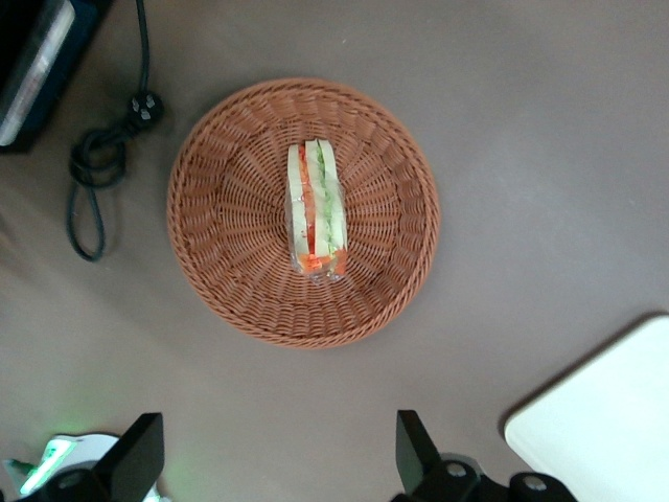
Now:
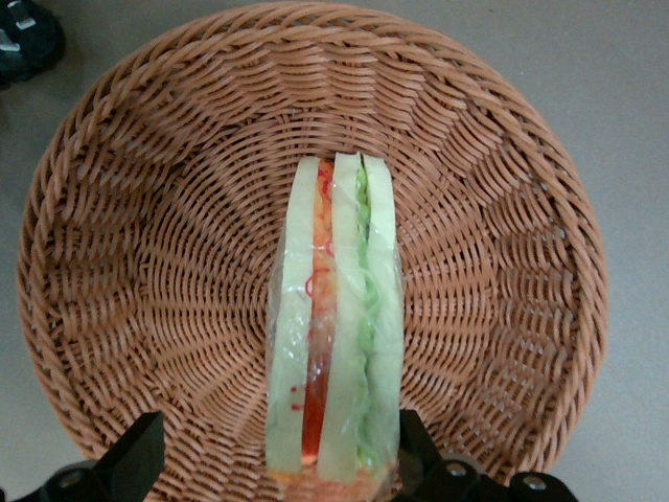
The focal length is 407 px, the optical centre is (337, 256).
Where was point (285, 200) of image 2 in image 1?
[285, 167]
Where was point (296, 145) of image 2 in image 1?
[286, 140]
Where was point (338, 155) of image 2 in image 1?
[306, 142]
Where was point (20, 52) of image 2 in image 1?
[150, 119]
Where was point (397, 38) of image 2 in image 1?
[321, 89]
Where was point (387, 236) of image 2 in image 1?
[333, 174]
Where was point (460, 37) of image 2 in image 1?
[357, 74]
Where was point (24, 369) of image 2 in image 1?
[162, 283]
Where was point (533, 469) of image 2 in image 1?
[420, 275]
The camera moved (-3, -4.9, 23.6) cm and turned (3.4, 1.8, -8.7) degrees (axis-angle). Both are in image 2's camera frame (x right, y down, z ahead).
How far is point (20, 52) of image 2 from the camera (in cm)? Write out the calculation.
In image 1: (150, 119)
Lens distortion: small
With the camera's turn undone = (150, 119) rotated by (-3.4, -1.8, 8.7) degrees = (159, 116)
Shift in x = 159 − 20 = 139 px
Pixels from centre = 159 − 337 = -178 px
Depth = (focal length × move right − pixels from centre × move ahead) ÷ shift = (407 × (-3) − (-178) × 23.6) ÷ 139 = (-1221 − (-4200.8)) ÷ 139 = 2979.8 ÷ 139 = 21.4 cm
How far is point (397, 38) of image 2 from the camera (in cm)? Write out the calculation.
In image 1: (321, 89)
Lens distortion: small
With the camera's turn undone = (321, 89) rotated by (-3.4, -1.8, 8.7) degrees = (332, 115)
Shift in y = 115 − 38 = 77 px
Pixels from centre = 115 − 256 = -141 px
Depth = (focal length × move down − pixels from centre × move ahead) ÷ shift = (407 × (-4.9) − (-141) × 23.6) ÷ 77 = (-1994.3 − (-3327.6)) ÷ 77 = 1333.3 ÷ 77 = 17.3 cm
